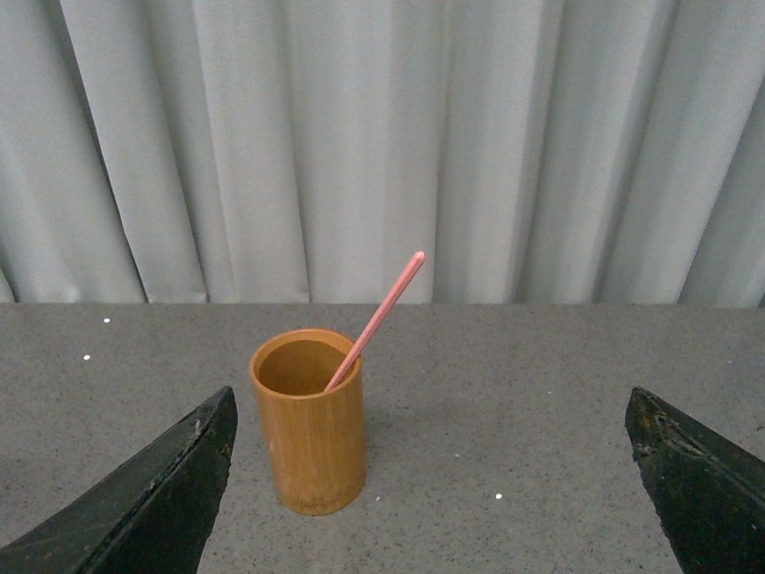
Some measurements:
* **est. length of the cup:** 14.6 cm
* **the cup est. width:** 7.3 cm
